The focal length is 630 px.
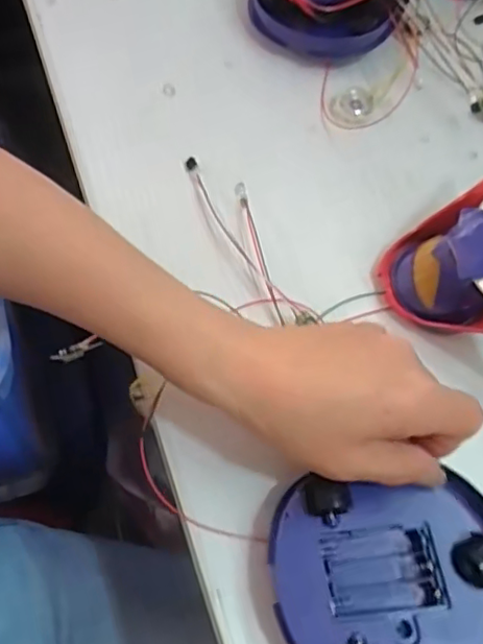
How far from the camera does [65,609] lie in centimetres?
43.8

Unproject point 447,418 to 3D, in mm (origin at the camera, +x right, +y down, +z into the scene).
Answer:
(88, 41, 286)

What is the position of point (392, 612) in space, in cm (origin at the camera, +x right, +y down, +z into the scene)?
(6.7, 13.2, 29.9)

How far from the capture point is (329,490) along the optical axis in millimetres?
310

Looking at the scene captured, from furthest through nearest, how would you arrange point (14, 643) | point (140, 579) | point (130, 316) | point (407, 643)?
point (140, 579)
point (14, 643)
point (407, 643)
point (130, 316)

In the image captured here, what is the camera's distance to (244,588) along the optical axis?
0.308 m

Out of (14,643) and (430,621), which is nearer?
(430,621)

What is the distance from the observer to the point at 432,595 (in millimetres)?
304

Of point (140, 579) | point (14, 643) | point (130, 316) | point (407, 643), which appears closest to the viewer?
point (130, 316)

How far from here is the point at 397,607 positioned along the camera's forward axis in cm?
30.0

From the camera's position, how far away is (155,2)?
46.1cm

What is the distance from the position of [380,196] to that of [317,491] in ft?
0.635

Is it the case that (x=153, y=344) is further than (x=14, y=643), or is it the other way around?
(x=14, y=643)

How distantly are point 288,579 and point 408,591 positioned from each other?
56 mm

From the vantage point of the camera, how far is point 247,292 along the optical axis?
36.7 cm

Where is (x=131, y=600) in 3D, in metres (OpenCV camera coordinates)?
(-0.084, 0.207, 0.468)

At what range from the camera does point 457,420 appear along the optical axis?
291 mm

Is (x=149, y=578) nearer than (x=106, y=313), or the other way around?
(x=106, y=313)

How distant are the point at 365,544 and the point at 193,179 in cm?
22.9

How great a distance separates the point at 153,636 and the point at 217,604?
197 mm

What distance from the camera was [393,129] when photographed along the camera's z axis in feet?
1.384

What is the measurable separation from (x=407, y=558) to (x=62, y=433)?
464 millimetres

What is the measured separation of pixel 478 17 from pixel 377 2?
102mm
